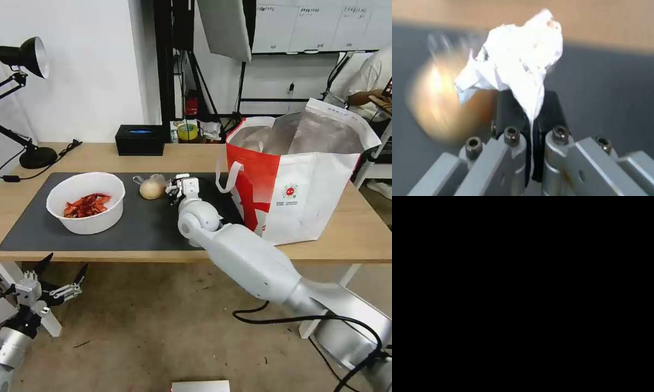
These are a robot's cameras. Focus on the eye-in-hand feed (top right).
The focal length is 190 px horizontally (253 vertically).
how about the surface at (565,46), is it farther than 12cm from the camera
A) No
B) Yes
B
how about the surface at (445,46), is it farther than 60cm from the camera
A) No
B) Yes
A
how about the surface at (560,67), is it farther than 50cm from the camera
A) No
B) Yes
A
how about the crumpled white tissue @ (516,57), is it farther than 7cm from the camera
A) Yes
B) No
A
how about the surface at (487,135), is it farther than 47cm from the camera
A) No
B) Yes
A
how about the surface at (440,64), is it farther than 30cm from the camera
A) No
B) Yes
A
